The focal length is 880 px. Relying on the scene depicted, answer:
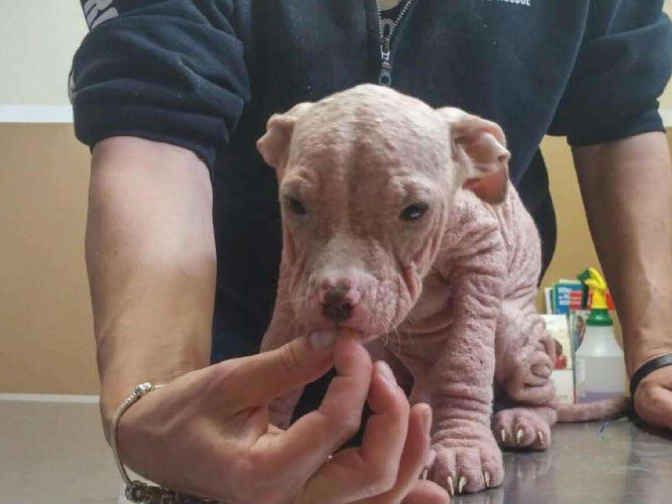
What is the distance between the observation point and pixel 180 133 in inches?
38.1

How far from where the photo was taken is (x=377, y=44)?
1.10 m

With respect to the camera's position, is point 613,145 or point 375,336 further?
point 613,145

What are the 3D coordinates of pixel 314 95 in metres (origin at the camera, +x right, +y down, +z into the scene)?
(-0.03, -0.20, 1.10)

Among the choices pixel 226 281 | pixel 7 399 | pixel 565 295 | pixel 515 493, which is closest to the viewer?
pixel 515 493

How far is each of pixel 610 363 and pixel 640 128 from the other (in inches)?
37.4

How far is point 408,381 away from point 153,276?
0.35 meters

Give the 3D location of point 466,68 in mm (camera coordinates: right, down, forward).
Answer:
(171, -241, 1150)

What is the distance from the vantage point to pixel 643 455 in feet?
3.62

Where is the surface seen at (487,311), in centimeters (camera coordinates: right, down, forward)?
(16, 6, 94)

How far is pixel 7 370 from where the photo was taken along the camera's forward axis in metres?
2.92

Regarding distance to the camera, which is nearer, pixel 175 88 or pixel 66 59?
pixel 175 88

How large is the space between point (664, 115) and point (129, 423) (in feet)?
8.07

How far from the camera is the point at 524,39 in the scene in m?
1.17

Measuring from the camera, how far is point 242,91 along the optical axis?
3.53 ft

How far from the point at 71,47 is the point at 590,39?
217 cm

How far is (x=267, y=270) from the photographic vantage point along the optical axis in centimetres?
117

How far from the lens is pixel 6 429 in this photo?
1.55 metres

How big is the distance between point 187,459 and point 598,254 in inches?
41.0

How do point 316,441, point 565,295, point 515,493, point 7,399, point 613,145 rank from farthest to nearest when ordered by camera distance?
point 565,295 → point 7,399 → point 613,145 → point 515,493 → point 316,441

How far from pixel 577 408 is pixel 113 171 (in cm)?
84

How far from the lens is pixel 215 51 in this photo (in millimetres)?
1022
